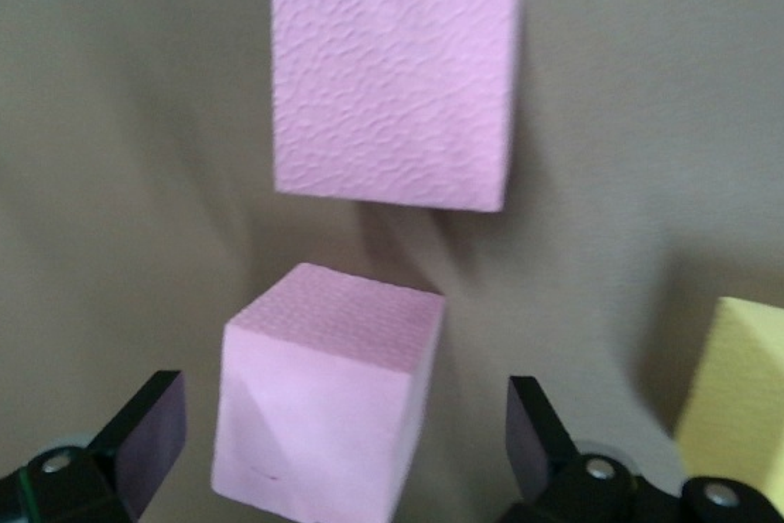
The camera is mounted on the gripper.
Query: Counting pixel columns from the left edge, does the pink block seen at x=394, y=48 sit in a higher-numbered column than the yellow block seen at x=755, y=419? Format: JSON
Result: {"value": "no"}
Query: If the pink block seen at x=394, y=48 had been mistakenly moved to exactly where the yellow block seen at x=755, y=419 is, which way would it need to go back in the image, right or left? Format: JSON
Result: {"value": "left"}
